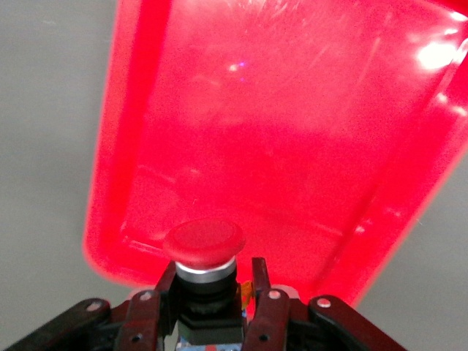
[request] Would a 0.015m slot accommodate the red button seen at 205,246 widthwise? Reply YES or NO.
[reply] NO
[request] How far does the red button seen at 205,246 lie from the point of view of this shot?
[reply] Somewhere near 0.122m.
